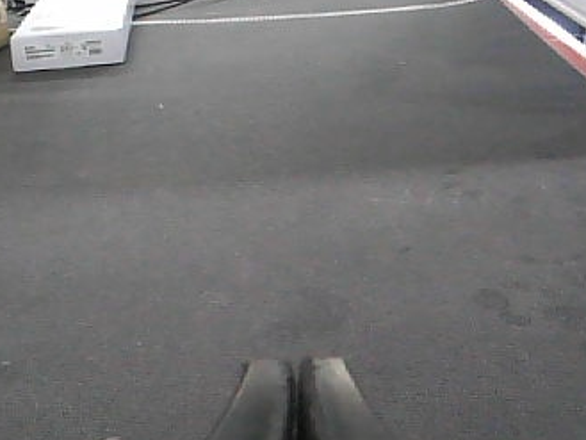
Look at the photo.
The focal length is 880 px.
Which object has the greater depth, pixel (79, 75) or pixel (430, 264)? Reply in plain English. It would be pixel (79, 75).
Which one is less deep in the scene, pixel (141, 228) or pixel (130, 316)? Reply in plain English. Pixel (130, 316) is the nearer one.
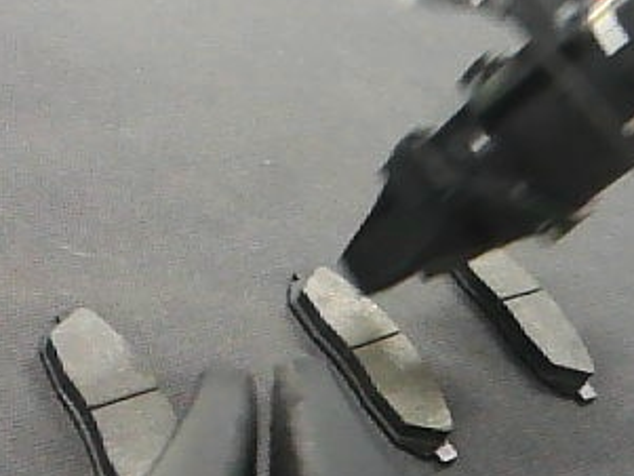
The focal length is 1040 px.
Which object has the greater depth, pixel (249, 173) or pixel (110, 445)? Reply in plain English. It would be pixel (249, 173).
Which one is less deep in the scene, pixel (603, 34) or pixel (97, 331)? Reply in plain English. Pixel (603, 34) is the nearer one.
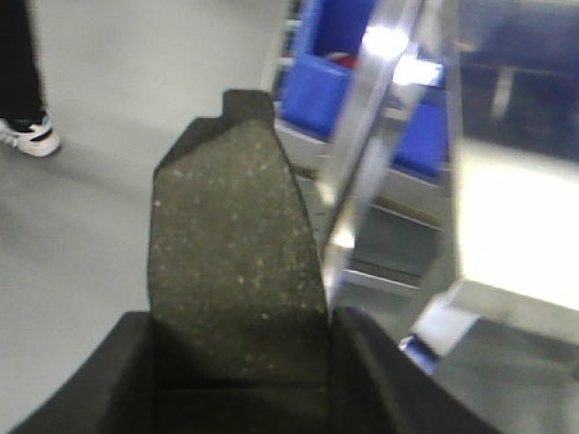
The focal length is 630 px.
Which object has the greater depth, pixel (552, 362) or pixel (297, 215)? Reply in plain English. It would be pixel (552, 362).
Which one is less deep in the scene, pixel (224, 216) or pixel (550, 423)? Reply in plain English. Pixel (224, 216) is the nearer one.
